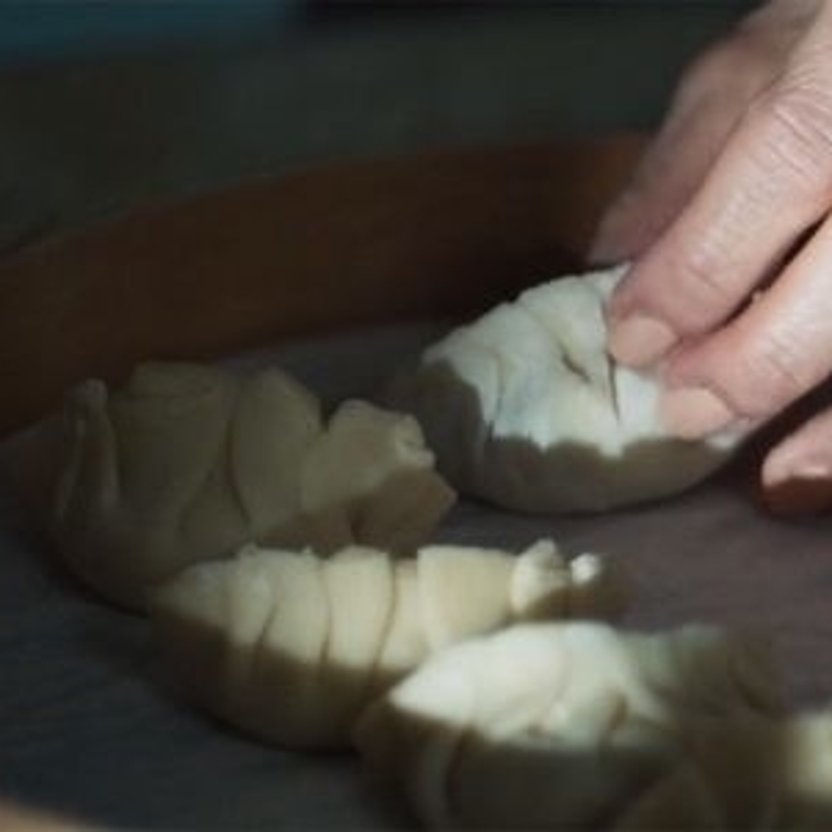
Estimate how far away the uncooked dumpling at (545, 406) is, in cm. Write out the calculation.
Opposite edges: (522, 292), (675, 495)
Actual span ≈ 4.3 cm
Span in pixels = √((675 − 522)² + (495 − 292)²) = 254 px
Focal length ≈ 4170 px
Distance = focal length × actual span ÷ span in pixels = 4170 × 4.3 ÷ 254 = 70.6 cm
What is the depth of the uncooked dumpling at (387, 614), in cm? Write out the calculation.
Opposite edges: (151, 617), (624, 602)
Actual span ≈ 7.1 cm
Span in pixels = √((624 − 151)² + (617 − 602)²) = 473 px
Distance = focal length × actual span ÷ span in pixels = 4170 × 7.1 ÷ 473 = 62.6 cm
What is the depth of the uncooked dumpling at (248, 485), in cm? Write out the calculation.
Opposite edges: (51, 538), (435, 459)
Actual span ≈ 6.3 cm
Span in pixels = √((435 − 51)² + (538 − 459)²) = 392 px
Distance = focal length × actual span ÷ span in pixels = 4170 × 6.3 ÷ 392 = 67.0 cm
